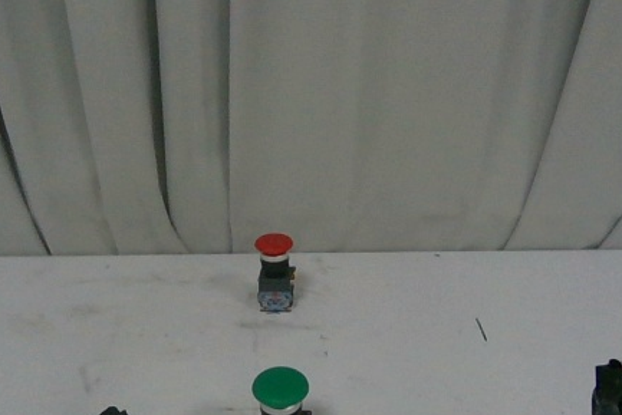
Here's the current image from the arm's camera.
The depth of the red-capped button near column 270, row 244 relative to the green button near column 280, row 388, from the camera's perspective: farther.
Vertical direction in the photo, the red-capped button near column 270, row 244 to the green button near column 280, row 388: down.
